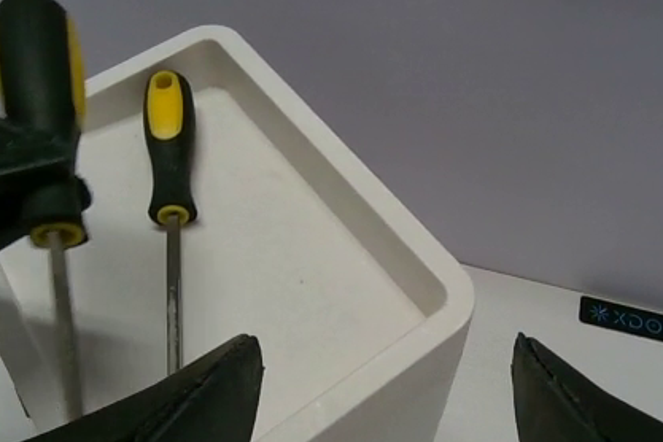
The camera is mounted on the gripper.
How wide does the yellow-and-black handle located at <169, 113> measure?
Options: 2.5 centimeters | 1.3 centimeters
2.5 centimeters
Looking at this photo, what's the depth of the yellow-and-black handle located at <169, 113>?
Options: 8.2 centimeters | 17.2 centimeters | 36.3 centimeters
36.3 centimeters
